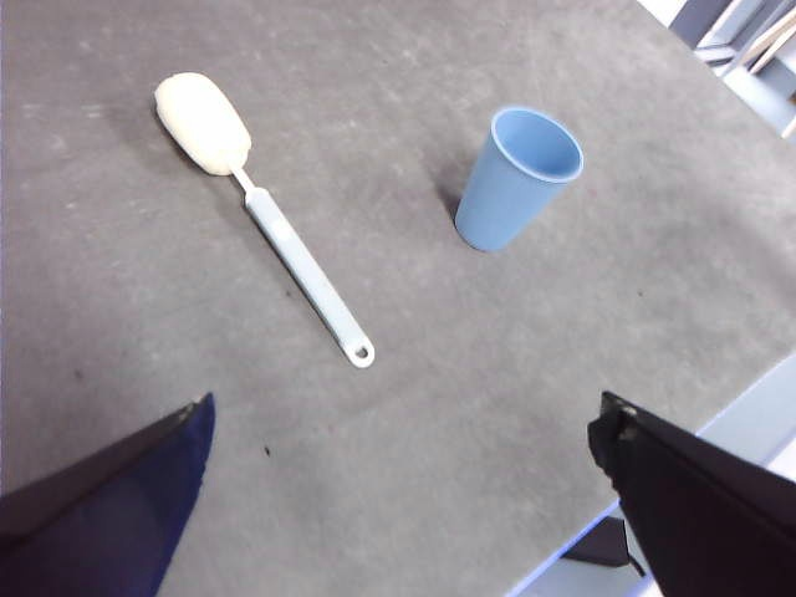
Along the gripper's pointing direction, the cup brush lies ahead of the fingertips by 32.1 centimeters.
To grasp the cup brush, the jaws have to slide left.
